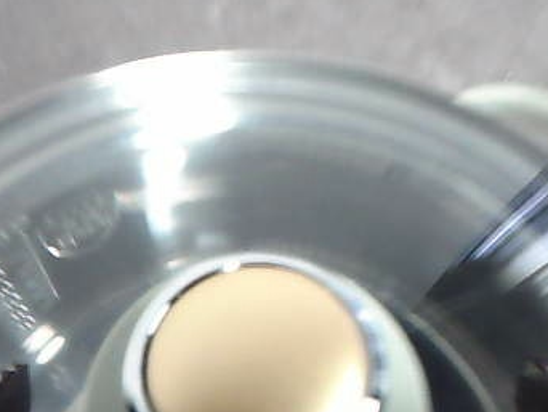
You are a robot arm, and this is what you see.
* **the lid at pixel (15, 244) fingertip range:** 116 mm
